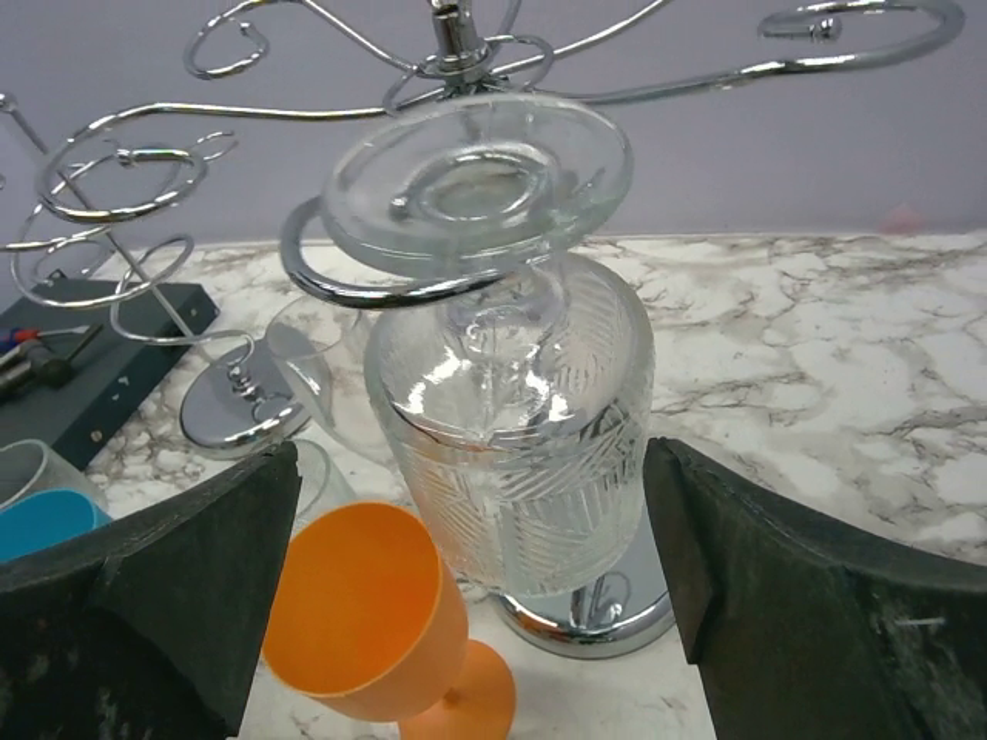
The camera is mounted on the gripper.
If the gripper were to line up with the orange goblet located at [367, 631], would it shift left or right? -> left
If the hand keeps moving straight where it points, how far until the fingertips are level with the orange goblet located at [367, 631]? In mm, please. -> 19
